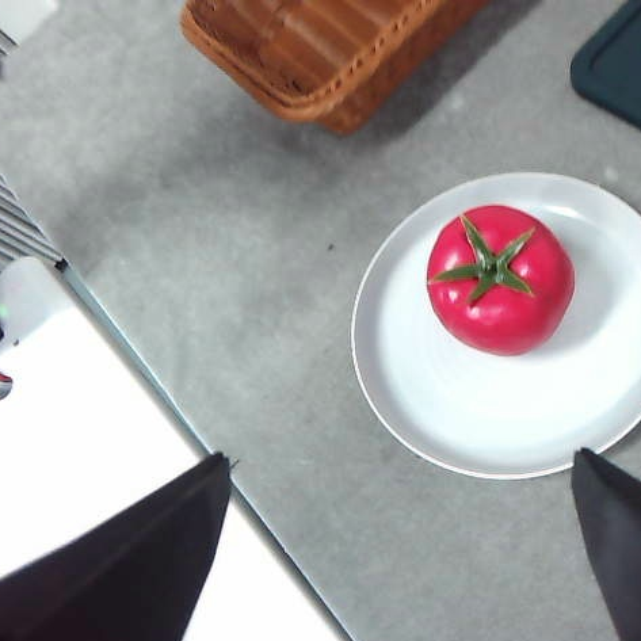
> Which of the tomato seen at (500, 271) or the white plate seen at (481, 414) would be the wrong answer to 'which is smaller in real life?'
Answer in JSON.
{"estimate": "the white plate"}
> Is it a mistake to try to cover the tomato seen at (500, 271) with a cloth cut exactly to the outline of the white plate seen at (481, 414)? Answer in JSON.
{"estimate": "no"}
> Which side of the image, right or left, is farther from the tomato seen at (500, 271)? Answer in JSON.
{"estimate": "left"}
